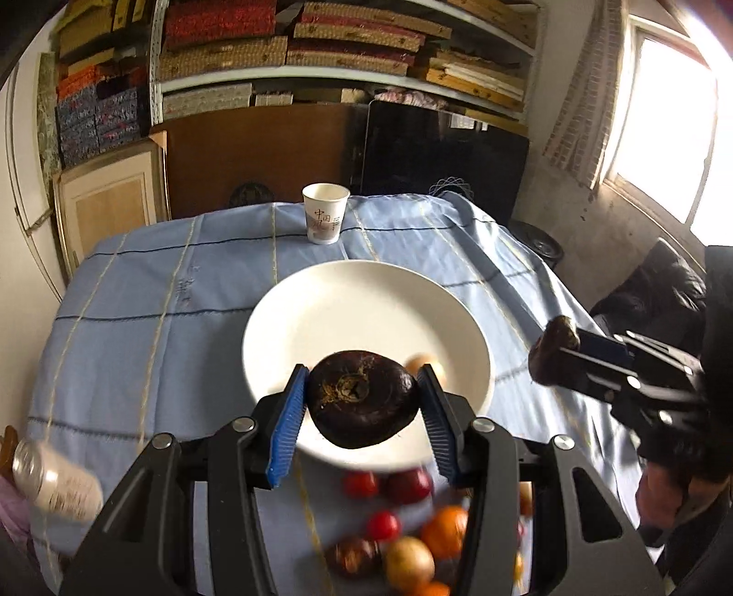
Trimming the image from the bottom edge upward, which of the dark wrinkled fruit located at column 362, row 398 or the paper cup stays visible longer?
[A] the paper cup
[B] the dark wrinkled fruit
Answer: A
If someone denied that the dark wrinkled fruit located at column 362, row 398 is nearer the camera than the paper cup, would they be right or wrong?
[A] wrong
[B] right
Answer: A
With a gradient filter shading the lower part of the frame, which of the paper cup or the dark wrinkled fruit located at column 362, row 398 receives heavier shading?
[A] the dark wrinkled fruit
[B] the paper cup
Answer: A
